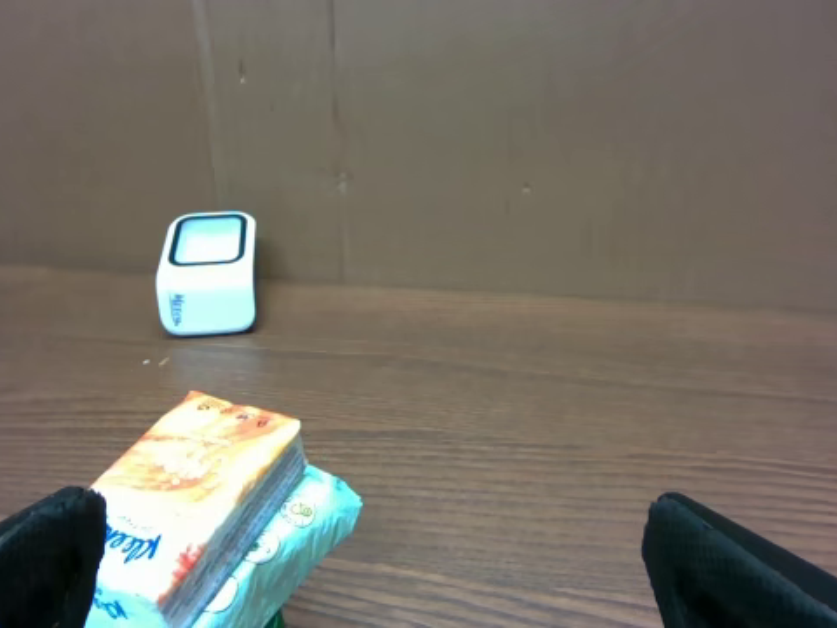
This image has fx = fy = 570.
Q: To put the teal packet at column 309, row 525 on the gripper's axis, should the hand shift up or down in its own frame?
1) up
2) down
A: 2)
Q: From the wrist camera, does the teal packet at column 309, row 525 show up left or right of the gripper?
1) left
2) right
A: 1)
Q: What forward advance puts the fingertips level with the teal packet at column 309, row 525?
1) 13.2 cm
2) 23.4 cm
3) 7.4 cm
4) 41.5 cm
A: 3)
